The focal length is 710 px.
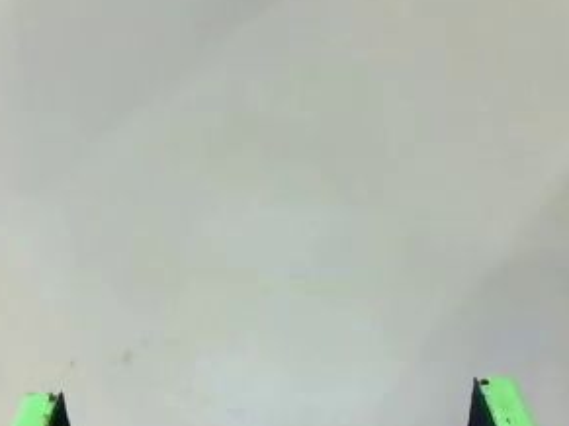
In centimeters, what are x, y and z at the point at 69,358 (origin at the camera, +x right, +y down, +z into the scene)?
(-9.1, 6.2, 28.9)

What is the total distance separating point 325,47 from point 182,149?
3.19 inches

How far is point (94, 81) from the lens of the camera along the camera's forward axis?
1.135 feet

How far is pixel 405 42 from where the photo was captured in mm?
315

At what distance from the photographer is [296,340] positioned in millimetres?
271

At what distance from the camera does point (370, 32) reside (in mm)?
321

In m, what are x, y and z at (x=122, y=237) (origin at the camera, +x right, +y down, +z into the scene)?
(-0.071, 0.011, 0.306)

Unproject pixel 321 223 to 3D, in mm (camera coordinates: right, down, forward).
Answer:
(15, 4, 289)

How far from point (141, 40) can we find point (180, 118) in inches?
2.22

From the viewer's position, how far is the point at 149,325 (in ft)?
0.942

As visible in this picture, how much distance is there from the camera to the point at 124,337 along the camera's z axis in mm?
288

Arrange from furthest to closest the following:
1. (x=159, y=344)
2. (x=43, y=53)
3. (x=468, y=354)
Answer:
(x=43, y=53) → (x=159, y=344) → (x=468, y=354)

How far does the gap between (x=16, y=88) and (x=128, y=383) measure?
17.7 cm

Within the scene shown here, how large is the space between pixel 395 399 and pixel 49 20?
273mm

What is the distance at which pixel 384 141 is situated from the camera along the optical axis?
29.8 cm

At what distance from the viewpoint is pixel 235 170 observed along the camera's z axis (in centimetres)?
30.8

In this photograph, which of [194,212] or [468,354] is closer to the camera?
[468,354]

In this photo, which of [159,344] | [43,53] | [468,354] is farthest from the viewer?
[43,53]

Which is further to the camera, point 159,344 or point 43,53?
point 43,53

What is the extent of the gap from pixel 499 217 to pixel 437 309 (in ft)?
0.148

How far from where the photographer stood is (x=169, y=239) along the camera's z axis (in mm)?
301

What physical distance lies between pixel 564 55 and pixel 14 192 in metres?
0.266

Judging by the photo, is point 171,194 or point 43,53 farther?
point 43,53
